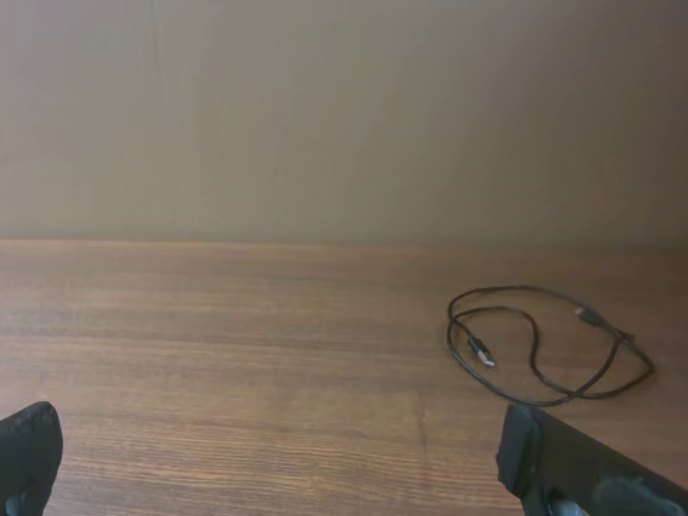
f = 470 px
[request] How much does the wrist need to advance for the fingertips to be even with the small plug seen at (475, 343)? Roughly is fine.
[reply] 28 cm
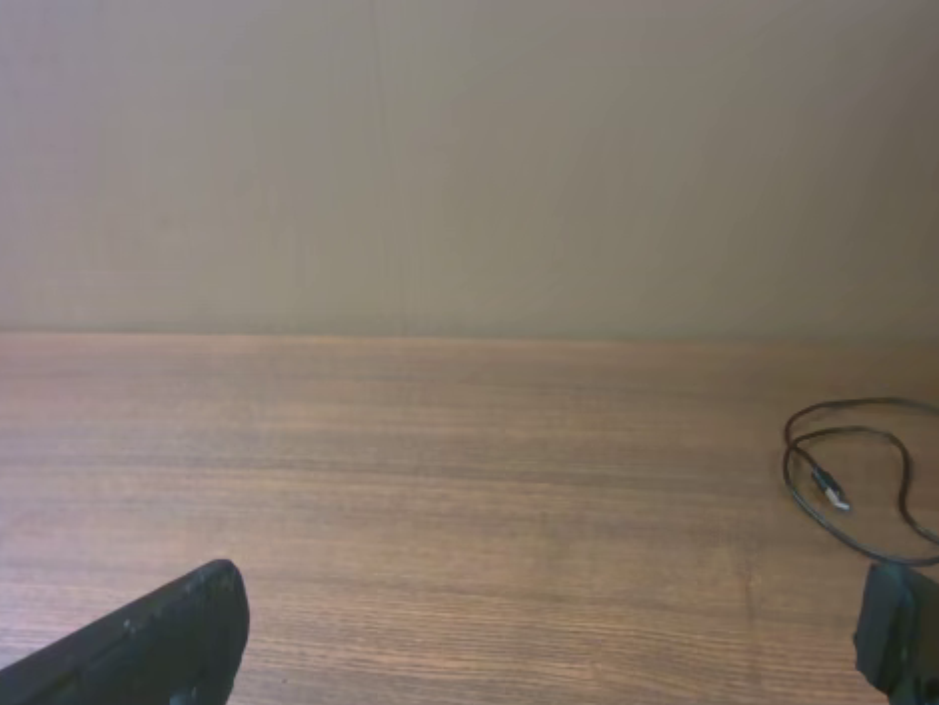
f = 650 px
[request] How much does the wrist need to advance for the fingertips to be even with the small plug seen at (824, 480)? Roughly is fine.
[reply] 28 cm
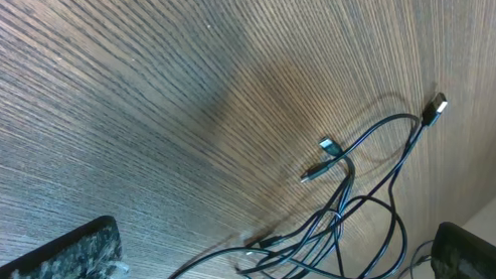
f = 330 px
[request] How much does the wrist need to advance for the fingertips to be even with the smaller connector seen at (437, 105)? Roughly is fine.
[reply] 20 cm
